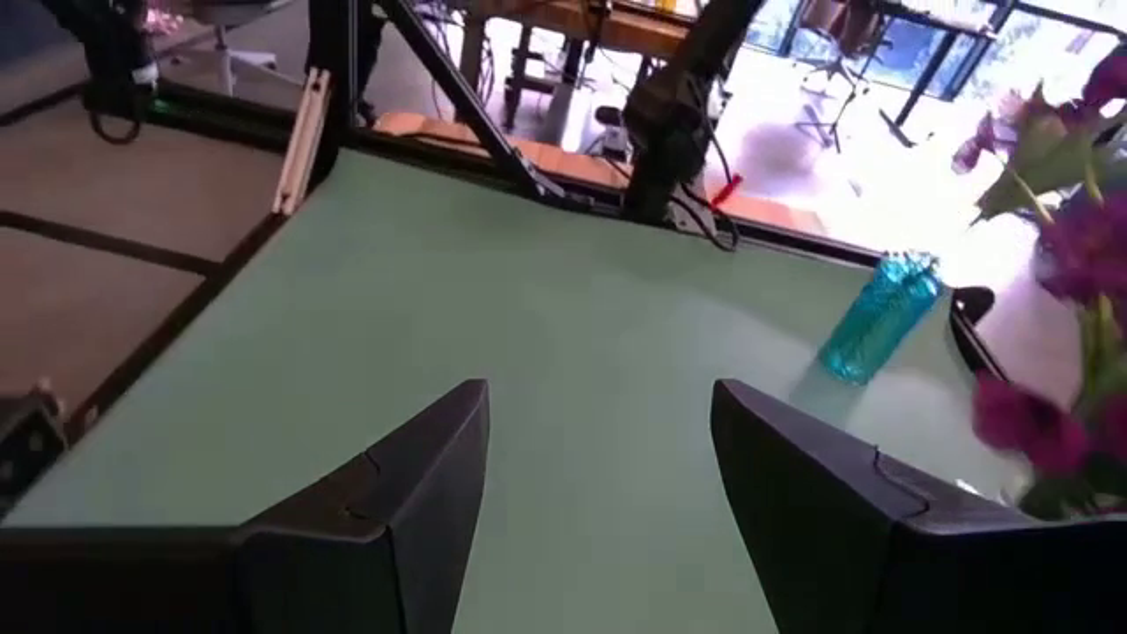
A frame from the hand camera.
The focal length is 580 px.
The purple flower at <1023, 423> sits 19 centimetres from the camera.
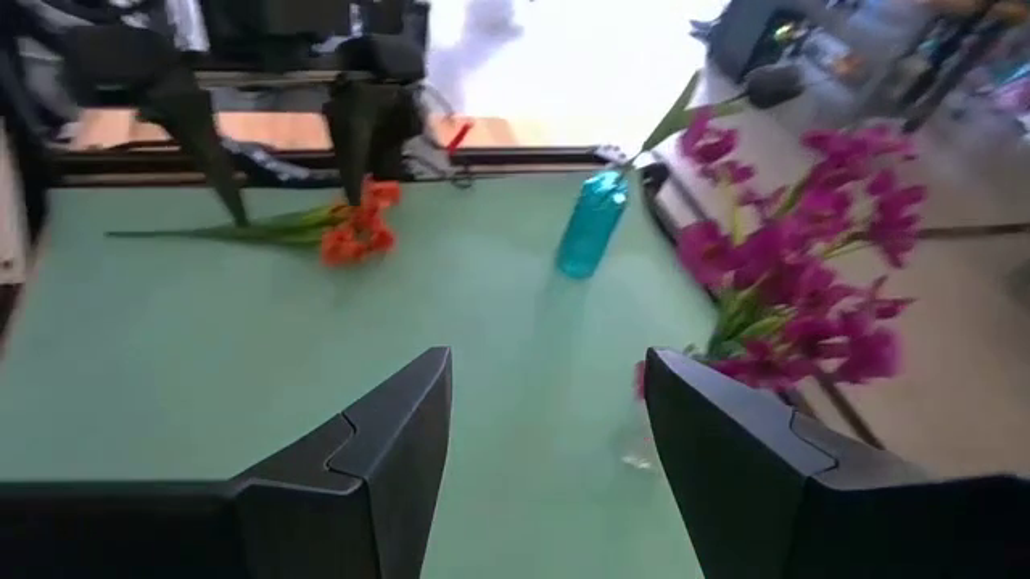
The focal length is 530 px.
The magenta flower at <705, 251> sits 29 centimetres from the camera.
